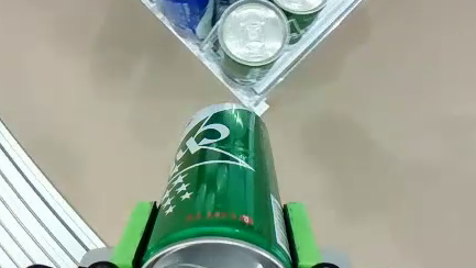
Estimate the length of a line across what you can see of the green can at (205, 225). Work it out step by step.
Actual span ≈ 4.1 cm
Endpoints: (153, 224), (286, 228)
Span in the image = √((286 − 153)² + (228 − 224)²) = 133 px
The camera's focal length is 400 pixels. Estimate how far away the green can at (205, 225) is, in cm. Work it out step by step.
Depth = focal length × actual span / span in the image = 400 × 4.1 / 133 = 12.3 cm
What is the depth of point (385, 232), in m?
0.409
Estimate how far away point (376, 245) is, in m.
0.408
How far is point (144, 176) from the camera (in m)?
0.424
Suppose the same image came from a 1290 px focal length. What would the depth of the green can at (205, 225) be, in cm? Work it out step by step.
Depth = focal length × actual span / span in the image = 1290 × 4.1 / 133 = 39.8 cm
